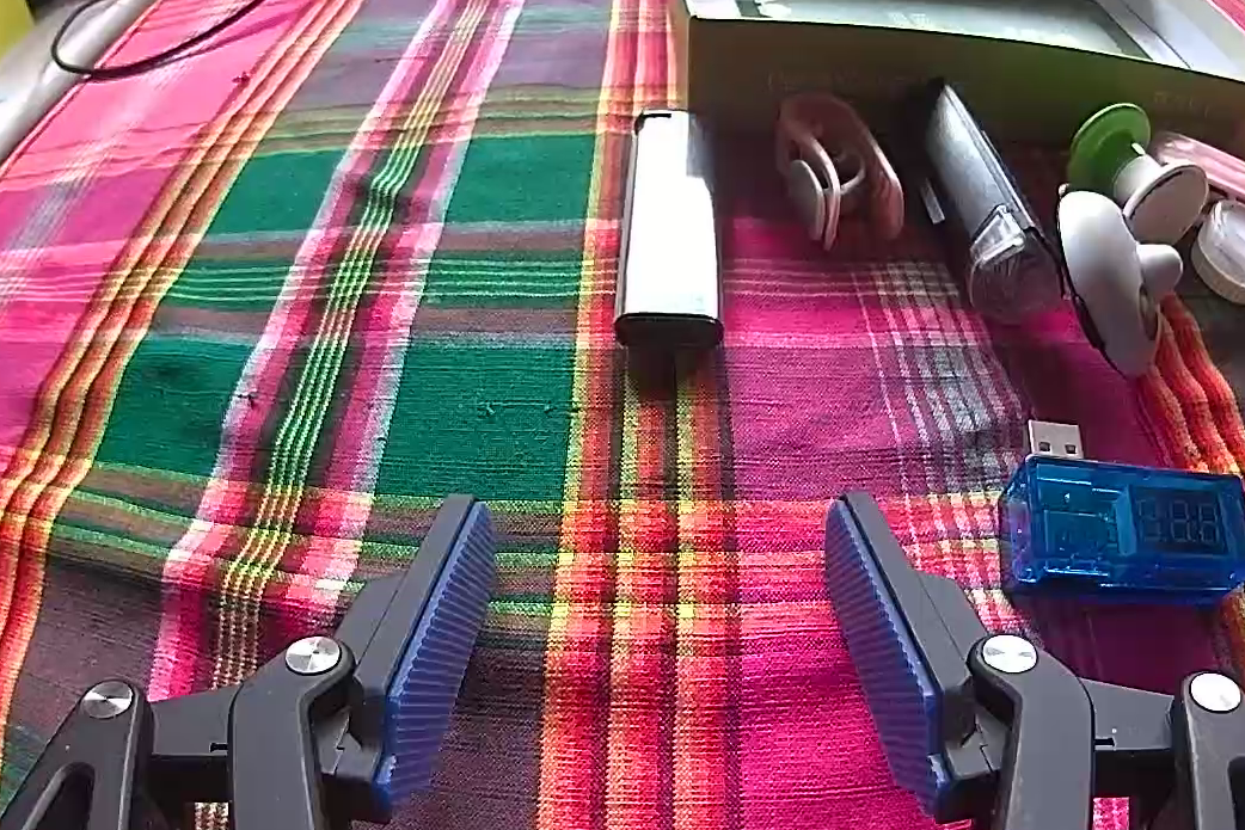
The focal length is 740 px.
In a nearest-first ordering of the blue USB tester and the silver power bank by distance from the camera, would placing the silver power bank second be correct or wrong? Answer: Correct
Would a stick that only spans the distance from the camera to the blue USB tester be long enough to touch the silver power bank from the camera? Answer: No
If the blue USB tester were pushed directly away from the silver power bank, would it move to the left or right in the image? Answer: Right
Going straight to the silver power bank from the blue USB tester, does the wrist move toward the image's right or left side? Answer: Left
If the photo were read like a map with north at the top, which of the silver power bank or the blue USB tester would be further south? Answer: The blue USB tester
